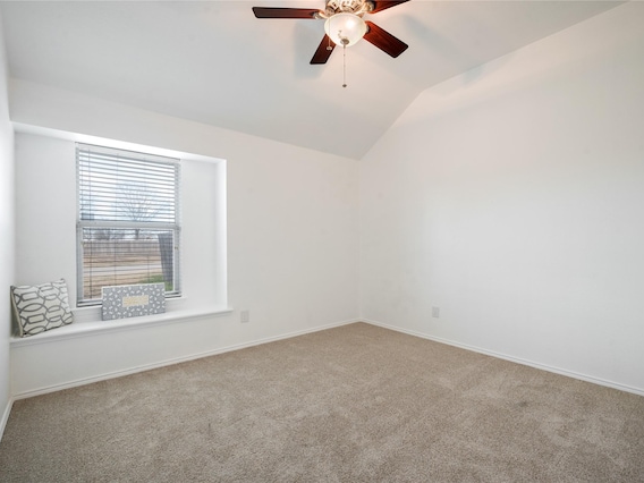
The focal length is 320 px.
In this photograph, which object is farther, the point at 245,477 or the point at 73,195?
the point at 73,195

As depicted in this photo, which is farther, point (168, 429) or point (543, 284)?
point (543, 284)

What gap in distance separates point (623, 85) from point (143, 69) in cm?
383

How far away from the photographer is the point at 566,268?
275cm

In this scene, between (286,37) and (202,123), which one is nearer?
(286,37)

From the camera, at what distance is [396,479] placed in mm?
1571

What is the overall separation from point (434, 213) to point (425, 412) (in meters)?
2.28

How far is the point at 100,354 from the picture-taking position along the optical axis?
2.79 meters

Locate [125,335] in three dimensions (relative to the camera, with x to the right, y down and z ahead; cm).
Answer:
(-174, 83, 292)

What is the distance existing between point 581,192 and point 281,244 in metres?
3.03

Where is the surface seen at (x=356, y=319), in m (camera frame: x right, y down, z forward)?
(0.52, 1.15, 4.73)

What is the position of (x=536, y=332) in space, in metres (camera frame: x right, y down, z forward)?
(2.01, 0.85, 2.94)

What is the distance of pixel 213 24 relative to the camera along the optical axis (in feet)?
7.98

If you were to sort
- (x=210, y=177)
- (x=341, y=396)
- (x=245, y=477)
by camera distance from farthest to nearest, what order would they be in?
(x=210, y=177)
(x=341, y=396)
(x=245, y=477)

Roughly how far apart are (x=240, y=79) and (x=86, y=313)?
2557 mm

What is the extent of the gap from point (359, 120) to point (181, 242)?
2.53 meters

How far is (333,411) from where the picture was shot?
2.22m

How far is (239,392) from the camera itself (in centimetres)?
252

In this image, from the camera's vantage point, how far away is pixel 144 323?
2.99m

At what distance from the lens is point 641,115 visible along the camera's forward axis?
239 centimetres

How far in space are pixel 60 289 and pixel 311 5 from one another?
308 centimetres

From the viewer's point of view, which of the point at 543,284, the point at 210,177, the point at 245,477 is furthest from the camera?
the point at 210,177

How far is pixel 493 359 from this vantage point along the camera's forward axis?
3111 millimetres
